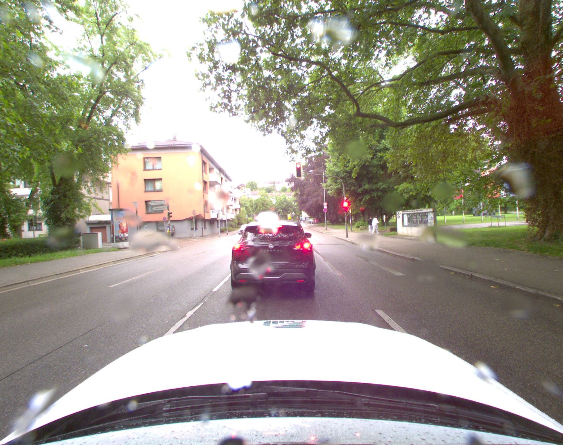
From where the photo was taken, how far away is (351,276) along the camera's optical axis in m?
7.29

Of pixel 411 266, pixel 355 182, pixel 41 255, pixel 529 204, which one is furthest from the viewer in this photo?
pixel 355 182

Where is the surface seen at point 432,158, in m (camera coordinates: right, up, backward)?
(9.82, 4.09, -17.04)

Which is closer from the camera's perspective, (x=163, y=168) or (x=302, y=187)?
(x=163, y=168)

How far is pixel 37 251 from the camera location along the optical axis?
1546 cm

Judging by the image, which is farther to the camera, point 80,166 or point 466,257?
point 80,166

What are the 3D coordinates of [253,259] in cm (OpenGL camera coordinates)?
(-58, -74, -527)

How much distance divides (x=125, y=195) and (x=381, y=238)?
1227 inches

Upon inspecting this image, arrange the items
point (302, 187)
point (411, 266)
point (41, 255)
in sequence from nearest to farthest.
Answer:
point (411, 266), point (41, 255), point (302, 187)

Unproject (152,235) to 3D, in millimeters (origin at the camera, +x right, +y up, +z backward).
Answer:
(-16748, -1628, -33843)

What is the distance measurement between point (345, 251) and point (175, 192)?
27.1 metres

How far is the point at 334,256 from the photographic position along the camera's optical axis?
1156 centimetres

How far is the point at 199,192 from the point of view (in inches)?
1335

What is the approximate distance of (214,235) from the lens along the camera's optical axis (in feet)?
125

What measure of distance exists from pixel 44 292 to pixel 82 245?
51.8ft

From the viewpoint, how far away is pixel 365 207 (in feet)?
111

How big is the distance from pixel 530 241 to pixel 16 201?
2933 centimetres

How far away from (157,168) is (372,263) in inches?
1280

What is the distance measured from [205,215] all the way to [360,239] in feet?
76.5

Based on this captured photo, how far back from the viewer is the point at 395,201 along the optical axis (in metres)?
31.8

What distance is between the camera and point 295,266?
206 inches

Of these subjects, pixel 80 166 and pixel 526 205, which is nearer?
pixel 526 205

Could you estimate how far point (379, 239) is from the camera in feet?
59.7
